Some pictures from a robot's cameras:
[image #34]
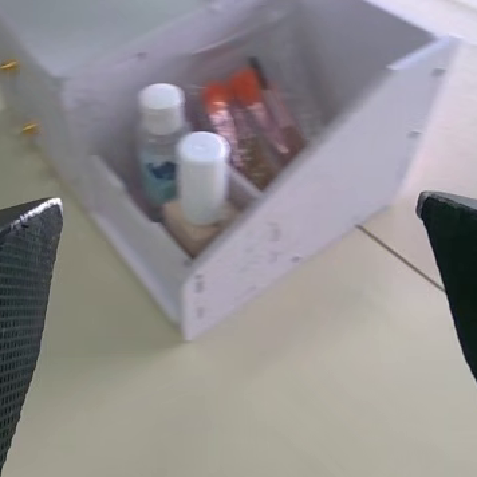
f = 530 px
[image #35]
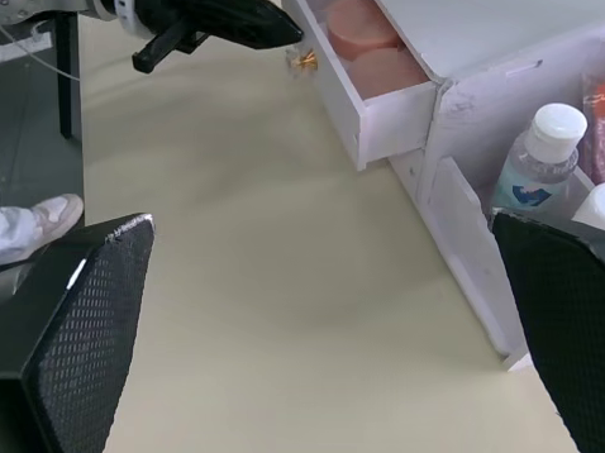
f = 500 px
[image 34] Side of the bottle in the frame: left.
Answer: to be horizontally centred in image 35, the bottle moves left.
